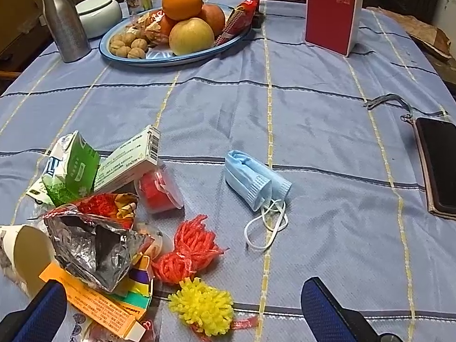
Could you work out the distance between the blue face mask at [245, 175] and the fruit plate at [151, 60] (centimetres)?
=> 29.3
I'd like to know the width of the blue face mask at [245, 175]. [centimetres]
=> 4.0
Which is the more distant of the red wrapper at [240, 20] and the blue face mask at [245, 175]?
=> red wrapper
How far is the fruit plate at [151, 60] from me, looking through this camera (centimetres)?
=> 44.6
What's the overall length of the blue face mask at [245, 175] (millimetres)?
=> 66
